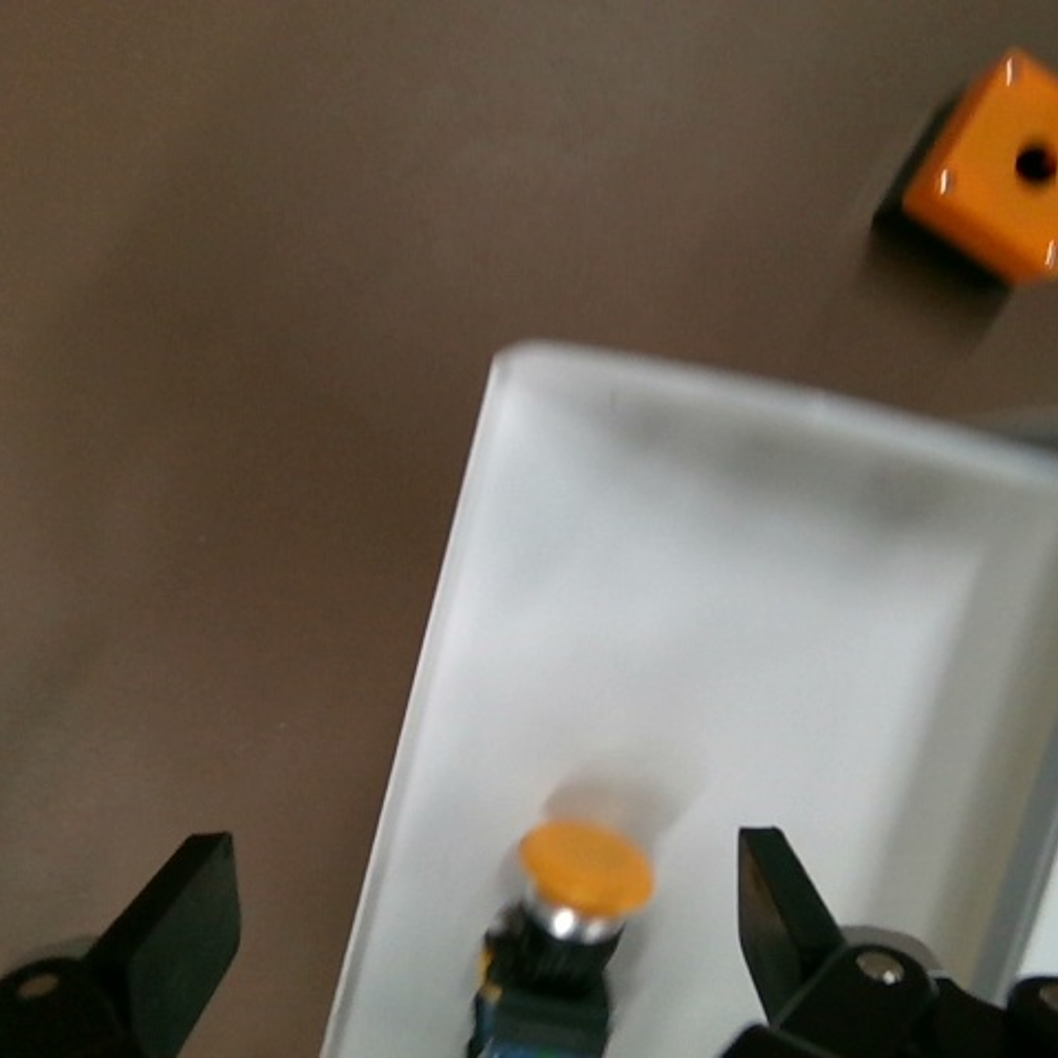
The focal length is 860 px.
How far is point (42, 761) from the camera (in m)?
0.458
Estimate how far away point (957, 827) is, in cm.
26.5
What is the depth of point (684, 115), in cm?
44.6
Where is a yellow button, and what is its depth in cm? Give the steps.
Position in the image: (583, 871)
Opposite edges: (520, 841), (649, 894)
Apparent size = √((649 - 520)² + (894 - 841)²) = 139 px
Actual size ≈ 4.0 cm
Distance = focal length · actual size / apparent size = 860 · 4.0 / 139 = 24.7 cm
